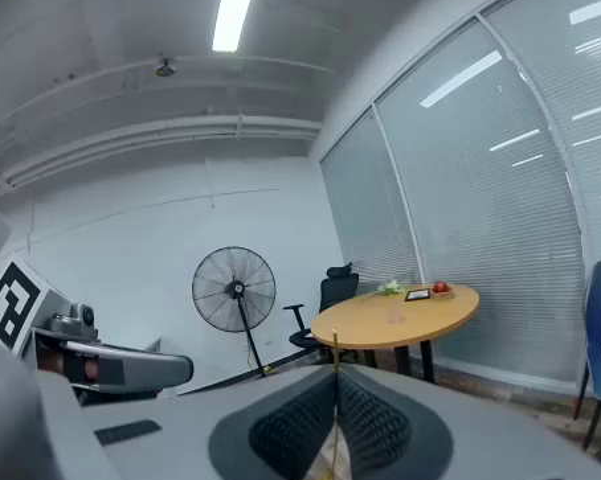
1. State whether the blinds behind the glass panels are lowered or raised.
The blinds are lowered.
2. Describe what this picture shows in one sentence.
A wide-angle view past a gripper's dark textured fingers shows a room with a round wooden table holding a few items, a black office chair, a large black standing fan, and a wall of glass panels with blinds.
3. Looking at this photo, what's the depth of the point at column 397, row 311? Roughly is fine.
It's roughly 0.8 meters from the lens.
